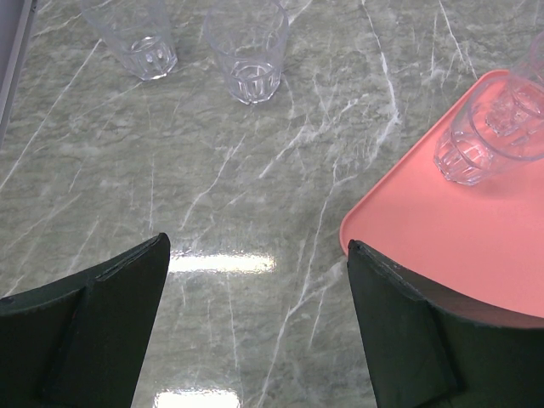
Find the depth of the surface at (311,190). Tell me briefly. From the viewpoint of this photo, the surface at (311,190) is 36.9 centimeters away.
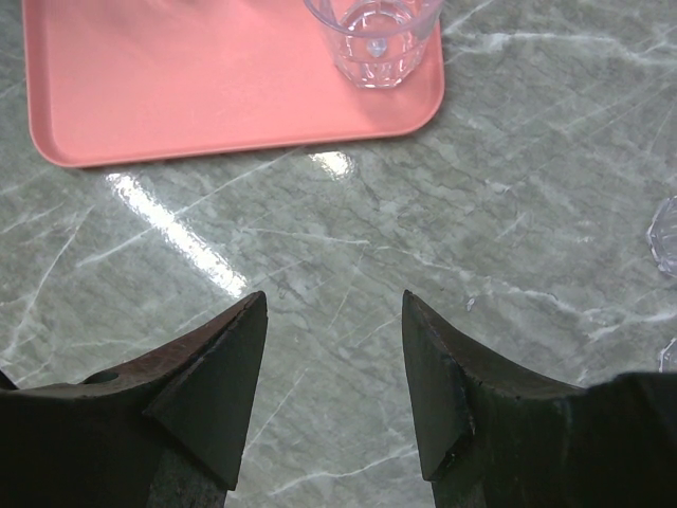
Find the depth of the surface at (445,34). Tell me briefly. From the viewpoint of this photo, the surface at (445,34) is 29.6 centimeters away.
